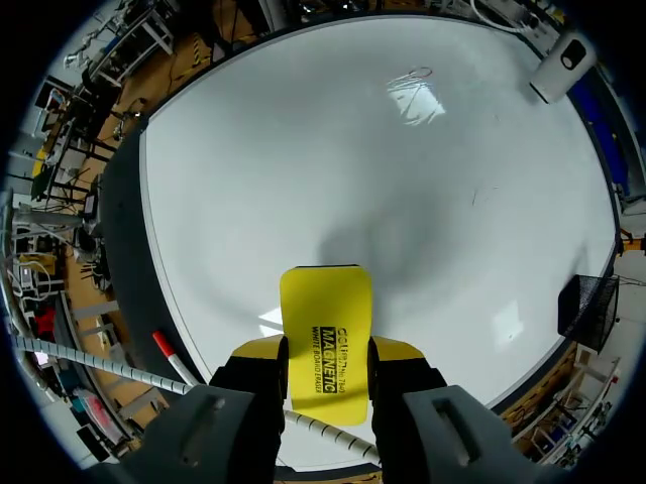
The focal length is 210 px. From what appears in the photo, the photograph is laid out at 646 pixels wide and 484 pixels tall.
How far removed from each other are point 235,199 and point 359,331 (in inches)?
6.25

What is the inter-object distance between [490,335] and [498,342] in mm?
20

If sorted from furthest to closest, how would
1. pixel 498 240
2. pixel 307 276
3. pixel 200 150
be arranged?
pixel 200 150 → pixel 498 240 → pixel 307 276

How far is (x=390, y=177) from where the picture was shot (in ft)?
0.569

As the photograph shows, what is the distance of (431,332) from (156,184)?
35.0 cm

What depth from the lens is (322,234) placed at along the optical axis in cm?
17.7

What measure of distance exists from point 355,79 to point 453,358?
12.23 inches

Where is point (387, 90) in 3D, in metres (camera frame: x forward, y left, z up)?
(0.174, -0.062, 0.166)

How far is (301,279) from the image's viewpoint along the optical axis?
0.107m

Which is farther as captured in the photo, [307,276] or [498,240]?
[498,240]

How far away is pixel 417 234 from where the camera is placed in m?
0.171

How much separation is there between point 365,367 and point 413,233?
11.6 centimetres

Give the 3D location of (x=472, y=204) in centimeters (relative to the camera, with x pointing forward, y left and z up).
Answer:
(16.7, -13.8, 4.1)

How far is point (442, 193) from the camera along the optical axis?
0.169 meters

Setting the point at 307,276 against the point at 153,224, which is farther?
the point at 153,224

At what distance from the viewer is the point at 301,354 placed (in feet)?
0.345

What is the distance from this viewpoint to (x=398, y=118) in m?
0.173

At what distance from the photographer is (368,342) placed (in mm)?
103

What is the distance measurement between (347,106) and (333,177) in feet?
0.266

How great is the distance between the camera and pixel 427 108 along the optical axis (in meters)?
0.171

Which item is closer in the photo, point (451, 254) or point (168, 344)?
point (451, 254)

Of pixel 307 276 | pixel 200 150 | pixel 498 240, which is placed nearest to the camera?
pixel 307 276

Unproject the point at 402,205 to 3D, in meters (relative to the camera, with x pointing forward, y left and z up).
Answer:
(0.172, -0.063, 0.036)
